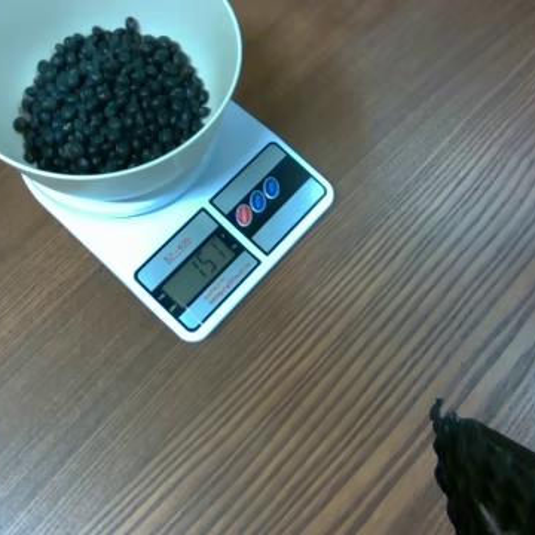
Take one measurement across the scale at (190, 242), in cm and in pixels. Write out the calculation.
Physical span ≈ 14.9 cm
Edges: (107, 266), (251, 118)
Span in pixels = √((251 − 107)² + (266 − 118)²) = 206 px
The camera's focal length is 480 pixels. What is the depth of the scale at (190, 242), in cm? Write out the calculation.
Depth = focal length × physical span ÷ span in pixels = 480 × 14.9 ÷ 206 = 34.7 cm
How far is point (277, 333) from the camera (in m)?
0.330
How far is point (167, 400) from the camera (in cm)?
31.5
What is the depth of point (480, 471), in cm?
8.4
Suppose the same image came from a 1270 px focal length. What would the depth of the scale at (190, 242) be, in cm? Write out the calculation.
Depth = focal length × physical span ÷ span in pixels = 1270 × 14.9 ÷ 206 = 91.9 cm
